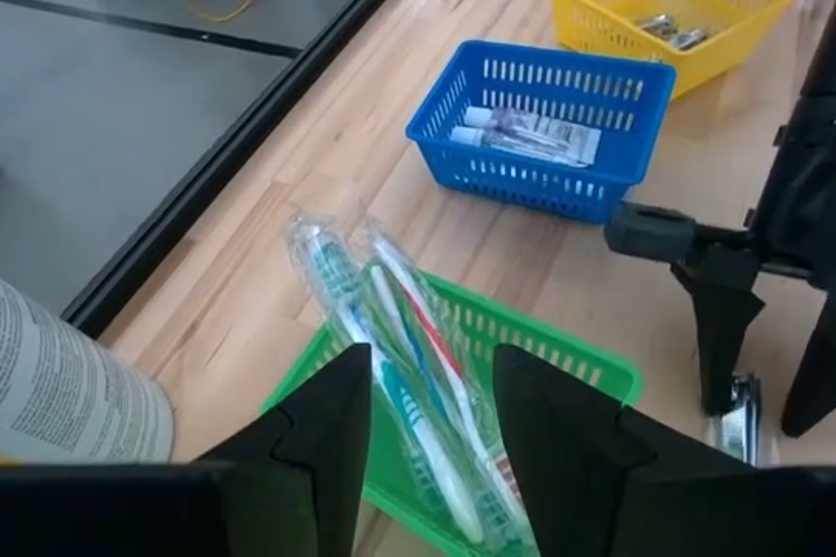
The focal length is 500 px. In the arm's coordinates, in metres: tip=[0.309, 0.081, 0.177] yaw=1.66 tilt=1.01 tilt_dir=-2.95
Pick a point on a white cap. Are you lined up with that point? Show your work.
White cap: at (476, 115)
Spot straight below the gripper: (463, 519)
Offset right in the image ≈ 0.036 m
Offset up in the image ≈ 0.292 m
Image right, in the arm's axes = (cos(yaw), sin(yaw)) = (cos(1.66), sin(1.66)) = (-0.089, 0.996)
Image up, in the arm's axes = (-sin(yaw), cos(yaw)) = (-0.996, -0.089)
Move = offset right × image right + offset up × image up = 0.036 × (-0.089, 0.996) + 0.292 × (-0.996, -0.089) = (-0.294, 0.010) m
New position = tip + move = (0.309, 0.081) + (-0.294, 0.010) = (0.015, 0.091) m
Distance to move = √((-0.294)² + 0.010²) = 0.294 m
Lined up (within 0.02 m)? 0.294 ≥ 0.02, so no
